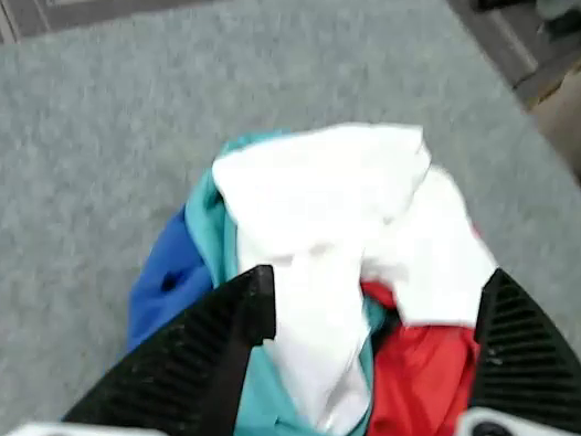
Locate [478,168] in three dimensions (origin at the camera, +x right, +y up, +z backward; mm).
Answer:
(161, 43, -428)

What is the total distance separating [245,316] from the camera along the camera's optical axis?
0.116 metres

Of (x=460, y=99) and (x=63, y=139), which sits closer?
(x=63, y=139)

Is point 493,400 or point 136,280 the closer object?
point 493,400

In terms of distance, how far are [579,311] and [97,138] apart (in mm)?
398

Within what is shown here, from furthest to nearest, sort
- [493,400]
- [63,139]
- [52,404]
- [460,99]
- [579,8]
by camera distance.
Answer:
[579,8], [460,99], [63,139], [52,404], [493,400]

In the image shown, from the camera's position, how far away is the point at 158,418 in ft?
0.279

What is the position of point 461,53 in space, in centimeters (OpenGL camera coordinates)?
(16.3, 15.7, -47.3)

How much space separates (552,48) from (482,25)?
224 millimetres

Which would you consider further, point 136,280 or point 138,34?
point 138,34

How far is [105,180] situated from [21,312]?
0.356 ft

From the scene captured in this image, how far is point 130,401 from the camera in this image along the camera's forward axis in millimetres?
87

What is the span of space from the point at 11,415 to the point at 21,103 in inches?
9.01

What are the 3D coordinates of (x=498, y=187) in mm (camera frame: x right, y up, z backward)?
(176, 26, -424)

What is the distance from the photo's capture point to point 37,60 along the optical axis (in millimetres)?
409

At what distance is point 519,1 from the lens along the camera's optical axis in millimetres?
1522

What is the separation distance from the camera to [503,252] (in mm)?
405

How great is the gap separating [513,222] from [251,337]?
353 mm

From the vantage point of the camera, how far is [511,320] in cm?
10.6

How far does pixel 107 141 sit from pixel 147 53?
8.9 cm

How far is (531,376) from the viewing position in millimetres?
90

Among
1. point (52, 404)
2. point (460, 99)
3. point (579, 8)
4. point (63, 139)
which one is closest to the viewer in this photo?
point (52, 404)

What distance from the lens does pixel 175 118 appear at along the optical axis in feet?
1.345
